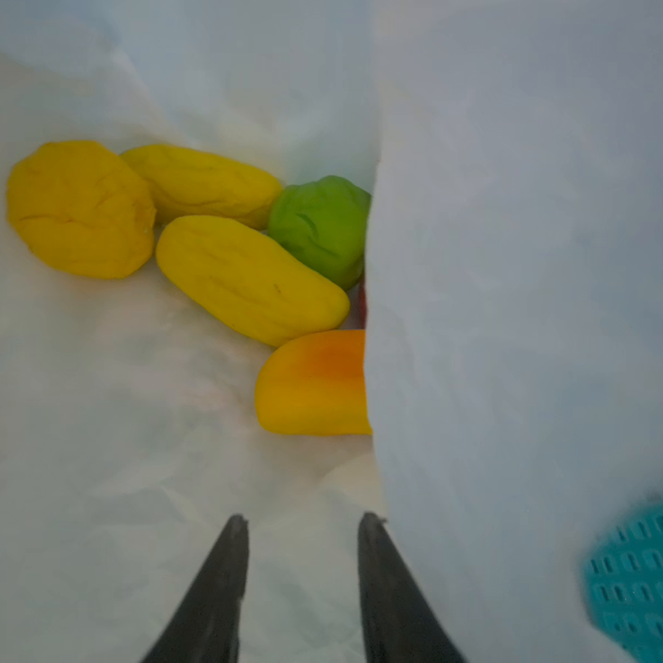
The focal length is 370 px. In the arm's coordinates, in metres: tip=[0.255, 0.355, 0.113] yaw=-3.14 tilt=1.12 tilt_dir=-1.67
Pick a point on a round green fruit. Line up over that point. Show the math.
Round green fruit: pixel (318, 230)
Going straight down, the gripper lands at: (252, 571)
Offset right in the image: about 0.023 m
Offset up in the image: about 0.166 m
Image right, in the arm's axes = (cos(yaw), sin(yaw)) = (cos(-3.14), sin(-3.14)) = (-1.000, -0.002)
Image up, in the arm's axes = (-sin(yaw), cos(yaw)) = (0.002, -1.000)
Move = offset right * image right + offset up * image up = 0.023 * (-1.000, -0.002) + 0.166 * (0.002, -1.000) = (-0.023, -0.166) m
Goal = tip + move = (0.255, 0.355) + (-0.023, -0.166) = (0.232, 0.189) m
Length of the move = sqrt((-0.023)^2 + (-0.166)^2) = 0.168 m
Lined up to begin with (within 0.02 m)? 0.168 >= 0.02, so no
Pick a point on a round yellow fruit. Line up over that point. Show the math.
Round yellow fruit: pixel (80, 209)
Going straight down, the gripper lands at: (252, 571)
Offset right in the image: about -0.109 m
Offset up in the image: about 0.147 m
Image right, in the arm's axes = (cos(yaw), sin(yaw)) = (cos(-3.14), sin(-3.14)) = (-1.000, -0.002)
Image up, in the arm's axes = (-sin(yaw), cos(yaw)) = (0.002, -1.000)
Move = offset right * image right + offset up * image up = -0.109 * (-1.000, -0.002) + 0.147 * (0.002, -1.000) = (0.109, -0.147) m
Goal = tip + move = (0.255, 0.355) + (0.109, -0.147) = (0.364, 0.208) m
Length of the move = sqrt(0.109^2 + (-0.147)^2) = 0.183 m
Lined up to begin with (within 0.02 m)? 0.183 >= 0.02, so no
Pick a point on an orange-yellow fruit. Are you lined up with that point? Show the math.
Orange-yellow fruit: pixel (310, 382)
Going straight down, the gripper lands at: (252, 571)
Offset right in the image: about 0.022 m
Offset up in the image: about 0.079 m
Image right, in the arm's axes = (cos(yaw), sin(yaw)) = (cos(-3.14), sin(-3.14)) = (-1.000, -0.002)
Image up, in the arm's axes = (-sin(yaw), cos(yaw)) = (0.002, -1.000)
Move = offset right * image right + offset up * image up = 0.022 * (-1.000, -0.002) + 0.079 * (0.002, -1.000) = (-0.022, -0.079) m
Goal = tip + move = (0.255, 0.355) + (-0.022, -0.079) = (0.233, 0.276) m
Length of the move = sqrt((-0.022)^2 + (-0.079)^2) = 0.082 m
Lined up (within 0.02 m)? 0.082 >= 0.02, so no
